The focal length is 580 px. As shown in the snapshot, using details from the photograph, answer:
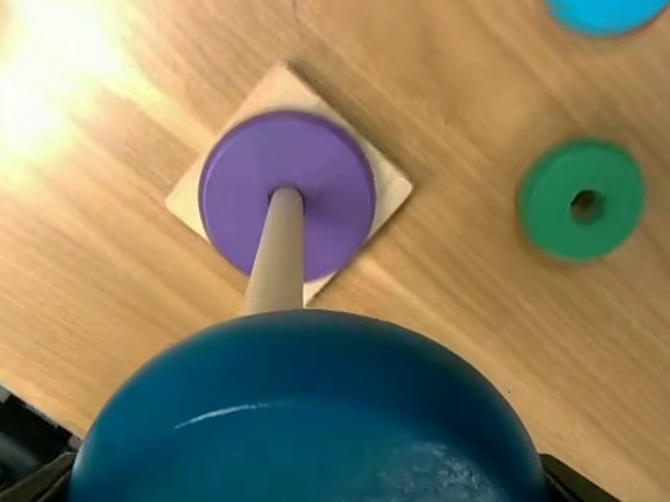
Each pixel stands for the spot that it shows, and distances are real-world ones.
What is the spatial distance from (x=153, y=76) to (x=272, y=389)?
239 mm

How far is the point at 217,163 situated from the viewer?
0.25 m

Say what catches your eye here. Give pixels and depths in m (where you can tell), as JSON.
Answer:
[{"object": "peg", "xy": [280, 251], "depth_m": 0.177}, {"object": "dark blue ring", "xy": [310, 431]}, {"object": "dark green ring", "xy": [581, 239]}]

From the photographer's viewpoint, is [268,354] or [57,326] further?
[57,326]

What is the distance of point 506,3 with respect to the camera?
269mm

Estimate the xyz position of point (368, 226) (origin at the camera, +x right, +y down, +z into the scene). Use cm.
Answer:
(1.5, -1.1, 26.3)

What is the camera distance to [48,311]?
0.988ft

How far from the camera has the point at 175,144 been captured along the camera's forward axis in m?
0.28

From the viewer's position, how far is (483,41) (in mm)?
273

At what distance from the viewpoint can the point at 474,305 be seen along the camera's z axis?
1.022 ft

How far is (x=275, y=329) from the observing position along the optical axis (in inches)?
2.95

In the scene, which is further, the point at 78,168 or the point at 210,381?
the point at 78,168

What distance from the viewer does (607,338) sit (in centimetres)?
32.1

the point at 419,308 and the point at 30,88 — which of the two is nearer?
the point at 30,88

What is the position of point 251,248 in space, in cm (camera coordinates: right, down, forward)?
(-3.8, -0.1, 26.2)

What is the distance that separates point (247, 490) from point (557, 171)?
9.51 inches

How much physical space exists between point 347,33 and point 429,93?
0.155ft

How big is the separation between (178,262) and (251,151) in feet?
0.27
